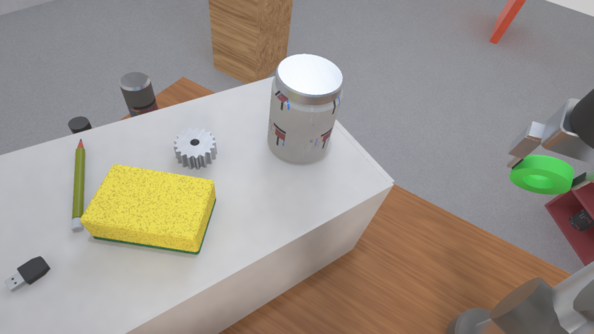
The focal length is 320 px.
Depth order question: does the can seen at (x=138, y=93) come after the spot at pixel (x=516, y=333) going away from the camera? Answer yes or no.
Yes.
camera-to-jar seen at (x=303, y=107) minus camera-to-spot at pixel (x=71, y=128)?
-173 mm.
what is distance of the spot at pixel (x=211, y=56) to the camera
2207 mm.
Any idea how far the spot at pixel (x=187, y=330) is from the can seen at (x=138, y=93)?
414 mm.
